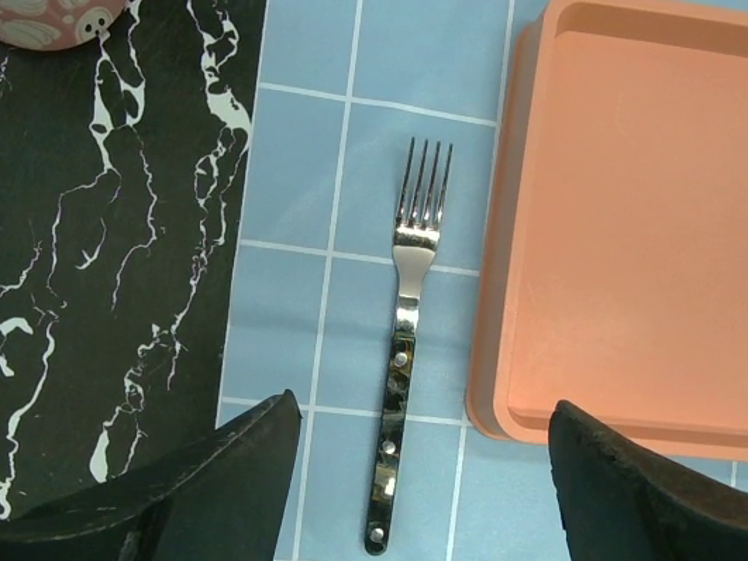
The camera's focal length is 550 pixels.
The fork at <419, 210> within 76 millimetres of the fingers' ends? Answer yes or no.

no

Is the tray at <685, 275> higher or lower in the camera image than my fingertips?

In the camera image, the tray at <685, 275> appears higher than the fingertips.

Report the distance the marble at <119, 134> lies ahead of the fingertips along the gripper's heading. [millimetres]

It's 173 millimetres.

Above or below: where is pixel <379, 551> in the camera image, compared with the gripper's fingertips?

Pixel <379, 551> appears below the gripper's fingertips in the camera image.

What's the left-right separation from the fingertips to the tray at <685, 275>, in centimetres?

Roughly 14.3 centimetres right.

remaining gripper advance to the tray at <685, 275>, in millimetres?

141 millimetres in the pointing direction.

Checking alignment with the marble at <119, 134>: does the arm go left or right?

Left, as far as I can tell.

